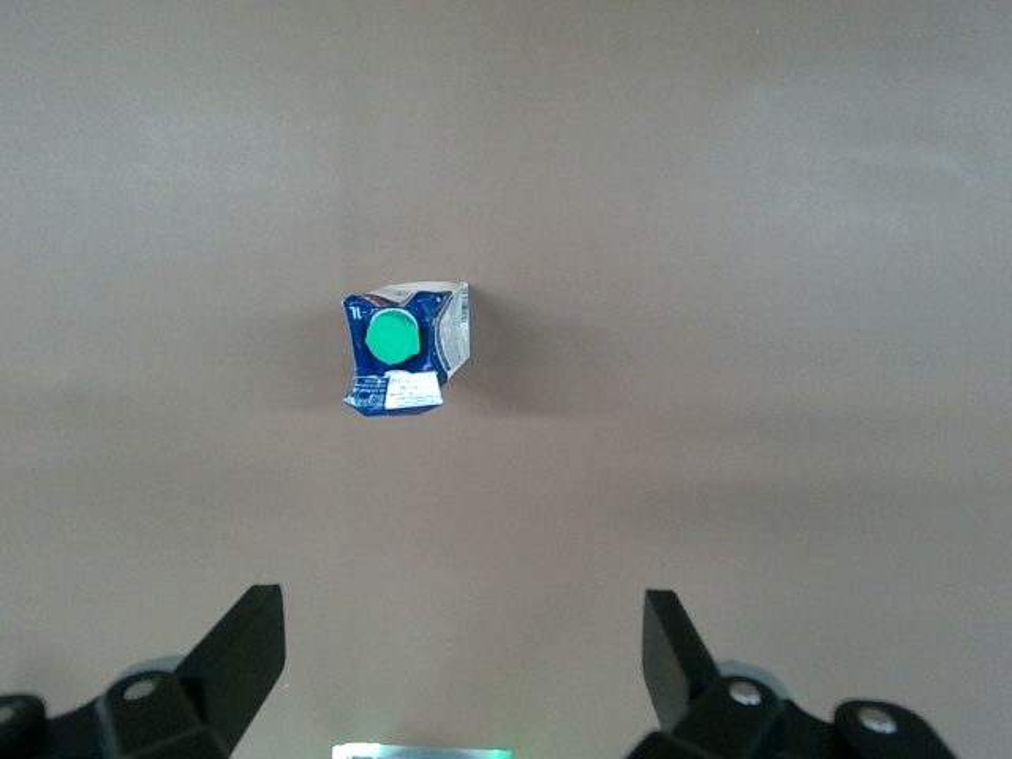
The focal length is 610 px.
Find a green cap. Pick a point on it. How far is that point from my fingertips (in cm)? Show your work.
Where the fingertips would meet: pixel (469, 604), depth ≈ 16.4 cm
Green cap: pixel (391, 336), depth ≈ 37.3 cm
Ahead = object depth - fingertip depth = 37.3 - 16.4 = 20.9 cm
Right of the fingertips ≈ -6.1 cm
Down from the fingertips ≈ -8.8 cm
Distance = √(ahead² + right² + down²) = √(20.9² + (-6.1)² + (-8.8)²) = 23.5 cm
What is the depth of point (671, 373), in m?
0.577
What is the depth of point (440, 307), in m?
0.409
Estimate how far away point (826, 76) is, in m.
0.524
